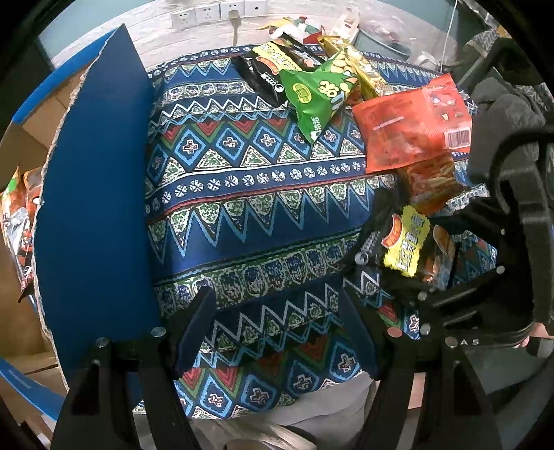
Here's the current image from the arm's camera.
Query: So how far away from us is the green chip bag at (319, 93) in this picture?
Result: 15.8 centimetres
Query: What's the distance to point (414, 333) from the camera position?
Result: 13.6 centimetres
